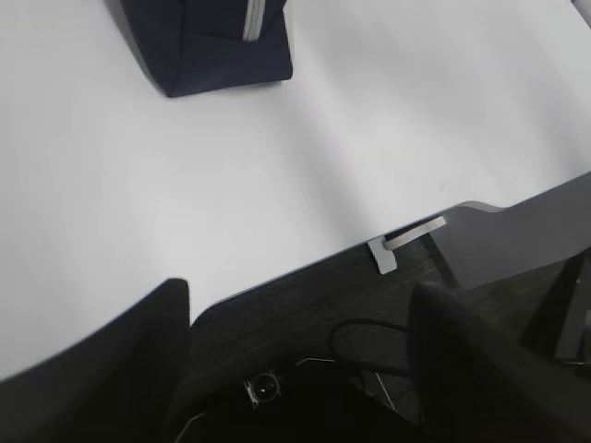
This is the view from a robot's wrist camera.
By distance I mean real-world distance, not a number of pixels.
How far is the spot at x=78, y=126 away from the spot at x=440, y=178?
Around 34.5 cm

Depth to the spot at x=138, y=16, please.
Around 40.0 cm

The spot at x=440, y=178 is how far from the camera?
Around 46.7 cm

Need depth of the spot at x=78, y=126 from the camera.
Around 38.8 cm

How much more distant than the spot at x=555, y=374 is the spot at x=486, y=189?
Around 39.8 cm

If I'm looking through this camera, how far away is the spot at x=539, y=409?
Around 6.6 cm

What's the distance from my viewpoint to the spot at x=248, y=230?
Around 39.8 cm

